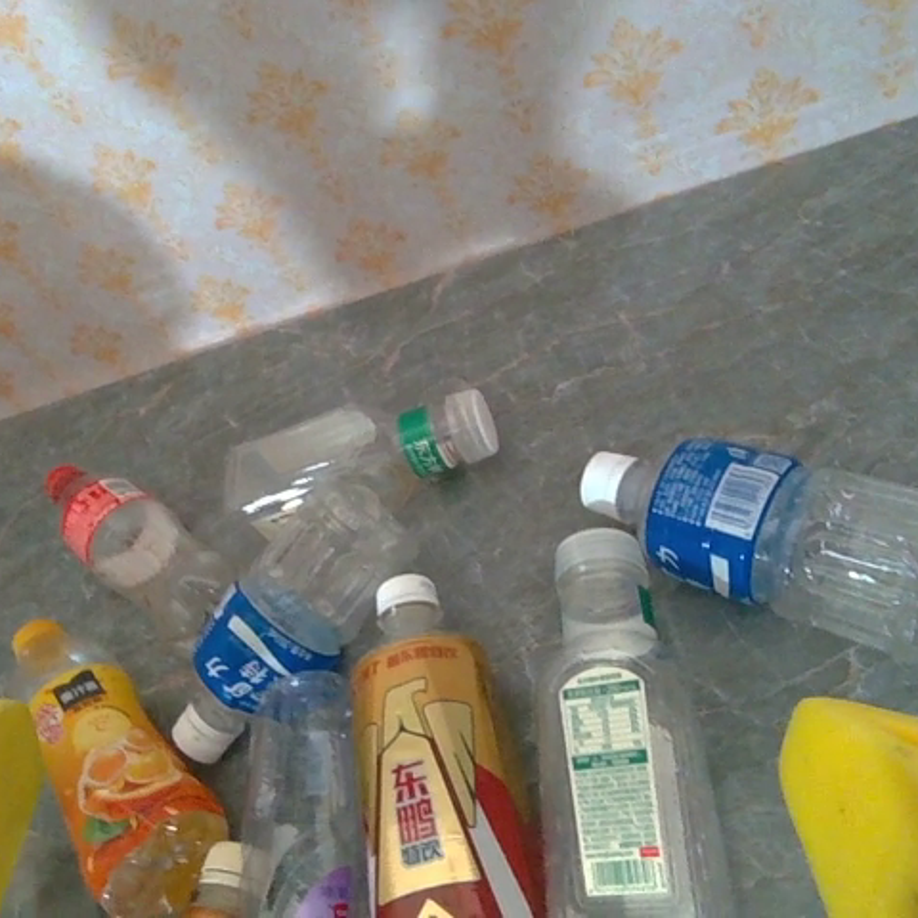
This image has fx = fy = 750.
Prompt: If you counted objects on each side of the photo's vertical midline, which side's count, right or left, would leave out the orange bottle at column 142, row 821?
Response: Right.

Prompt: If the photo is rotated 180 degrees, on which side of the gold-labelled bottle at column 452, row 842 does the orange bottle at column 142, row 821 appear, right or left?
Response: Right.

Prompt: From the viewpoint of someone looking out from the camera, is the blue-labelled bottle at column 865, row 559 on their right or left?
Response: Right.

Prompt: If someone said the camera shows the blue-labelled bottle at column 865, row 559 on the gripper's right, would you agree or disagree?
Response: Agree.

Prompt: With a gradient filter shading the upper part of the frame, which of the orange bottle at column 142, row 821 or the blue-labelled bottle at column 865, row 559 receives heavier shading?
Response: The blue-labelled bottle.

